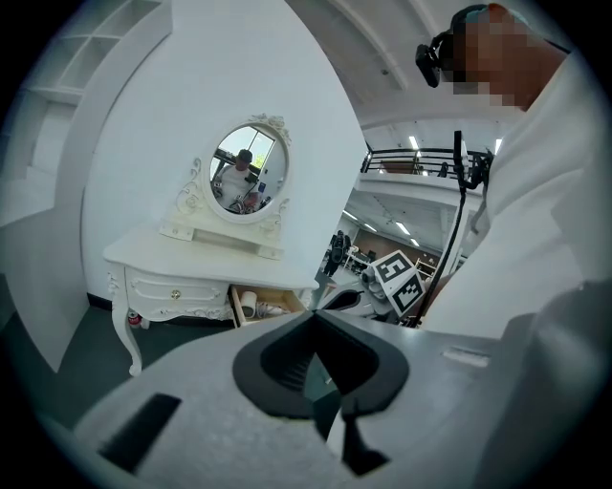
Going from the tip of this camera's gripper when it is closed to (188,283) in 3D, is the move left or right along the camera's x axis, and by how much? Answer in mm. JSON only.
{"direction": "left", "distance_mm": 462}

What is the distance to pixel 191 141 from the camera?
54.3 centimetres

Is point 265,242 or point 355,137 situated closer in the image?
point 265,242

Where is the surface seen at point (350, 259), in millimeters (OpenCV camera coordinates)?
(2000, 730, 6763)

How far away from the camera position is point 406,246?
17.929 feet

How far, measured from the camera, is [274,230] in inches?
40.67

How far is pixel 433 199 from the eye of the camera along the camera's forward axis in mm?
2294

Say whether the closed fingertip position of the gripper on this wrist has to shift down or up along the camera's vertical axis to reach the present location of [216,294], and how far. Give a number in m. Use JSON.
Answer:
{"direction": "down", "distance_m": 0.160}

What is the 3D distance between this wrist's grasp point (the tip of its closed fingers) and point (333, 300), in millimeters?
186

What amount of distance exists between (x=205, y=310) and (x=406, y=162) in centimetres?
435.0

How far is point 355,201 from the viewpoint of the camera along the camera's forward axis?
4897mm

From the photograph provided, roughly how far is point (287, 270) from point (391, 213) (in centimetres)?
487.9

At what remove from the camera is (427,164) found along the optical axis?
102.02 inches

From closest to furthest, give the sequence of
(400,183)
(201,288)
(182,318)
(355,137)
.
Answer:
(201,288) < (182,318) < (355,137) < (400,183)

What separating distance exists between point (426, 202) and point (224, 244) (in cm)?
372.0

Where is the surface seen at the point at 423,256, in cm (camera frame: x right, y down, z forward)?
(465.4, 50.0, 497.4)

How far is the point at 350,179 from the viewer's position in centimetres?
135.9

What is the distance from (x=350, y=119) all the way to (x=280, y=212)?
1.12m

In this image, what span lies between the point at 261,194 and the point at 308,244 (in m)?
0.62

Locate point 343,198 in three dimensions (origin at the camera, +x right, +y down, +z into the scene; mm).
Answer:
(353, -468, 1400)

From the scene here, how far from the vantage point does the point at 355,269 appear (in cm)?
657.4

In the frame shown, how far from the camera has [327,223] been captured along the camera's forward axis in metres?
1.39

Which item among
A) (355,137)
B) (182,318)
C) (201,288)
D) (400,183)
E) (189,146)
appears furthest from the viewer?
(400,183)

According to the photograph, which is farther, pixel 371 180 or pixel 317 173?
pixel 371 180

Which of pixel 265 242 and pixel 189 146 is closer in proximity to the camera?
pixel 189 146

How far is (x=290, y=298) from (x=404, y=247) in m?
6.31

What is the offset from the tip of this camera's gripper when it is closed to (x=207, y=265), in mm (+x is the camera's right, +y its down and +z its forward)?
(-447, 37, 433)
